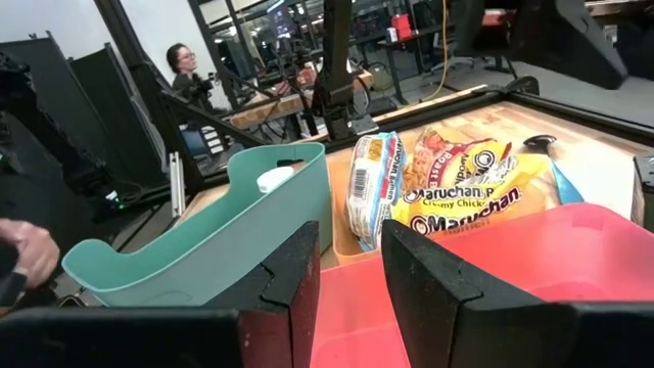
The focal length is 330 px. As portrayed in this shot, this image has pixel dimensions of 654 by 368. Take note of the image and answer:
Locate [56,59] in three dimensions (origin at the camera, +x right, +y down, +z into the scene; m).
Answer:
(-2.362, -1.092, 2.876)

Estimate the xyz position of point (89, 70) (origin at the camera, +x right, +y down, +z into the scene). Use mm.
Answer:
(-2311, -1116, 3202)

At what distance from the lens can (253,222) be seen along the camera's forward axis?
286mm

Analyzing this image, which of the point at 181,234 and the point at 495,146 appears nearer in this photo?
the point at 495,146

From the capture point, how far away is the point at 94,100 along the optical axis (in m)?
3.243

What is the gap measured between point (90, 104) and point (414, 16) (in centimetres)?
337.8

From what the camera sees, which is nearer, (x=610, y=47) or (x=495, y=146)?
(x=610, y=47)

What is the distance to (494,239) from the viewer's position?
26.2 centimetres

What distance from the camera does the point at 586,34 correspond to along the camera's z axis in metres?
0.202

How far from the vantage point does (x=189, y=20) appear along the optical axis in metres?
3.247

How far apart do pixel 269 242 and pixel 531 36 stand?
0.863 feet

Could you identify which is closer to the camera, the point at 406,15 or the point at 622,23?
the point at 622,23

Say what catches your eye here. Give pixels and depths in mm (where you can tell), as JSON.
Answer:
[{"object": "person", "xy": [184, 61]}, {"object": "empty pink tray", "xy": [531, 255], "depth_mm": 269}]

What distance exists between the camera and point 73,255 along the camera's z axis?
0.305 meters

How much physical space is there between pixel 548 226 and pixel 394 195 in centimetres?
13.2

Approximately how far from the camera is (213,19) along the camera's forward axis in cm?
322.8

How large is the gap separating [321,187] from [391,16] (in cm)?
378.4

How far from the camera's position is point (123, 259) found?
356 millimetres
